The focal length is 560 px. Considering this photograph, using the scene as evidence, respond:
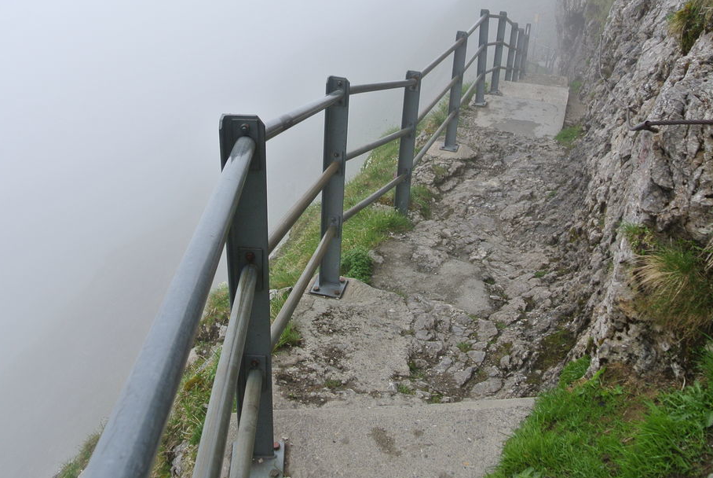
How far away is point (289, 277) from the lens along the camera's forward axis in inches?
187

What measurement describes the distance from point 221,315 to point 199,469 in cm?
331

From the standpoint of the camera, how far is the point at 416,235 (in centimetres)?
533

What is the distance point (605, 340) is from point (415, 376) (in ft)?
3.67

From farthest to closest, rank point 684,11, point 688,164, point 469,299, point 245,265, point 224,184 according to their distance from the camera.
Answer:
point 469,299, point 684,11, point 688,164, point 245,265, point 224,184

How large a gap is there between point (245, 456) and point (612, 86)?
18.6 feet

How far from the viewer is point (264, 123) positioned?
1.64 metres

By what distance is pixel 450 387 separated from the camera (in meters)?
3.32

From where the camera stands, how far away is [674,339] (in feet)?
7.52

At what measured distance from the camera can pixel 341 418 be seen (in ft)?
8.53

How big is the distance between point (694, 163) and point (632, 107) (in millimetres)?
1588

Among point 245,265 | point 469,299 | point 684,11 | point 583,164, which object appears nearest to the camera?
point 245,265

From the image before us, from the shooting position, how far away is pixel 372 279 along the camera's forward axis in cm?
447

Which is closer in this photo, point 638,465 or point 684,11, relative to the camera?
point 638,465

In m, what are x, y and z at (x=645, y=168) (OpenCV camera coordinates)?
(1.42, -0.35, 2.92)

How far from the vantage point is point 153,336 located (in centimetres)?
71

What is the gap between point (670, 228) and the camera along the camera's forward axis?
2.54 m

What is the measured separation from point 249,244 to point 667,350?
169 cm

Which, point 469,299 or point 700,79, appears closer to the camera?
point 700,79

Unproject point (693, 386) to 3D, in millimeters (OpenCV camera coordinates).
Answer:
(1144, 499, 2068)

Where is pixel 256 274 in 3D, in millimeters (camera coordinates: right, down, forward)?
(-304, 107, 1687)

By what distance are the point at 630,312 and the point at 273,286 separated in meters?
2.81

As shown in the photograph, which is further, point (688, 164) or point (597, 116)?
point (597, 116)
